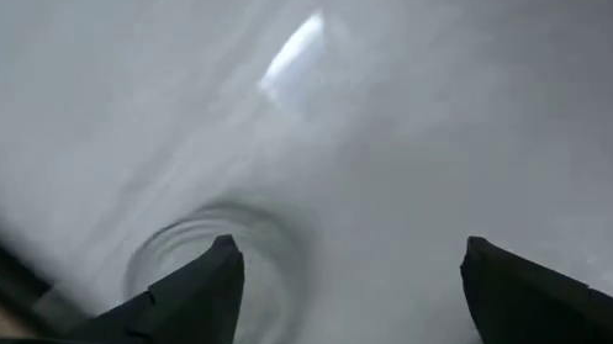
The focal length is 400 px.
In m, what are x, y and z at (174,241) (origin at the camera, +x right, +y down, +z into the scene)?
(-0.073, 0.038, 0.220)

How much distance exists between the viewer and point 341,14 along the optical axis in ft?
0.650

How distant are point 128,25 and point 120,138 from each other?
5.8 cm

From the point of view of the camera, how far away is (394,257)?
213mm

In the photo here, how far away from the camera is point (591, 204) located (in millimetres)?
203

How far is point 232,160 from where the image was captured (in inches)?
8.34

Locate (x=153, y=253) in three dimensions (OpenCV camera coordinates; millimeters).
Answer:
(-85, 45, 221)

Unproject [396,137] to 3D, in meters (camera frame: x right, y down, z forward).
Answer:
(0.046, -0.017, 0.205)

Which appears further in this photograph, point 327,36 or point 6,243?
point 6,243

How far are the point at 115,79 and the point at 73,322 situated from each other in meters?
0.139

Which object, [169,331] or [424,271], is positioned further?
[424,271]

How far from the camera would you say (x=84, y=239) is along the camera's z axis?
0.223 m

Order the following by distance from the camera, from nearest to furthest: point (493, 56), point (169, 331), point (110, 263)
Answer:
point (169, 331) < point (493, 56) < point (110, 263)

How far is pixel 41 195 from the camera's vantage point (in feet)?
0.724

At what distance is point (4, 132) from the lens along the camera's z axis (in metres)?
0.217

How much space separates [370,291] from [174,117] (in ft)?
0.461

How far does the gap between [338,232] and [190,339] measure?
0.486 feet

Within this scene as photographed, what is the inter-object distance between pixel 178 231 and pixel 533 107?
196 millimetres

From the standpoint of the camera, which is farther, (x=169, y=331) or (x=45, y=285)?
(x=45, y=285)

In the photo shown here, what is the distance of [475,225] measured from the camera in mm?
208

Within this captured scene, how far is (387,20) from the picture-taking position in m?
0.197

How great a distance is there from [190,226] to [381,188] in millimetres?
105

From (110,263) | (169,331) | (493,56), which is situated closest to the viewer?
(169,331)
